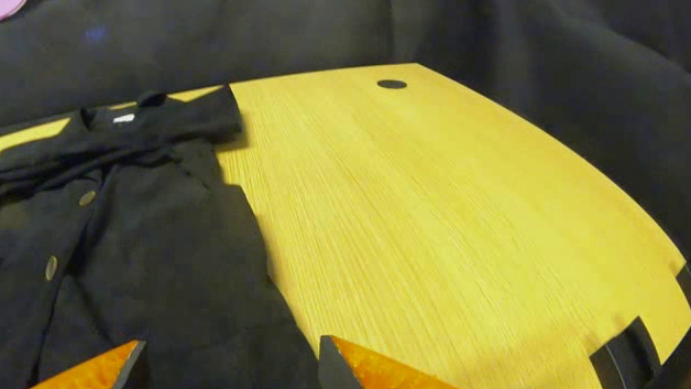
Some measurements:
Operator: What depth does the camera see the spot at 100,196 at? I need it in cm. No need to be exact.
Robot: Roughly 28 cm from the viewpoint.
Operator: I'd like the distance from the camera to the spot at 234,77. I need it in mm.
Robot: Around 771 mm.
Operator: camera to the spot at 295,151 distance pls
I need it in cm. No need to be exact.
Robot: Maybe 40 cm.
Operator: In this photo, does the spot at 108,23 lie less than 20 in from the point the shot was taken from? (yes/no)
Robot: No.
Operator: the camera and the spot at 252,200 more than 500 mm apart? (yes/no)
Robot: No.
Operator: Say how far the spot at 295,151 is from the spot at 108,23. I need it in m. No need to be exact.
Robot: Around 0.63 m.
